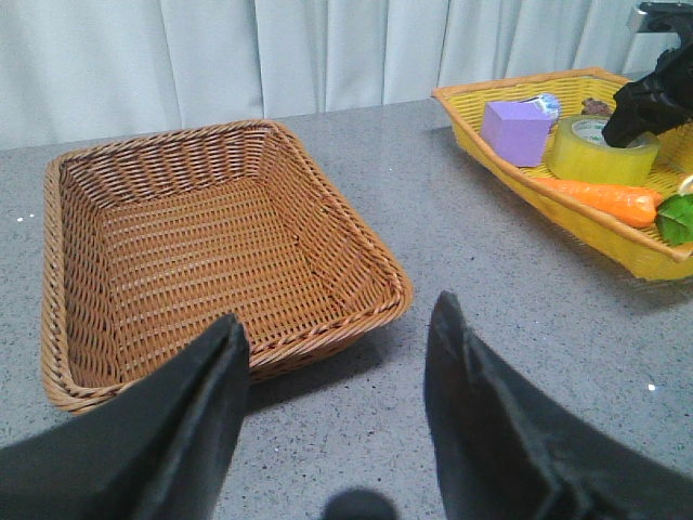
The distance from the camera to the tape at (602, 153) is 575 mm.
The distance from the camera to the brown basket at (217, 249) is 502 mm.
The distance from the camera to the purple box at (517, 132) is 613 mm.
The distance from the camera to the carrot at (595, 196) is 534 mm.
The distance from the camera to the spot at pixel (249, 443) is 351 mm.
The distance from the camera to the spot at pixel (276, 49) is 716 mm.
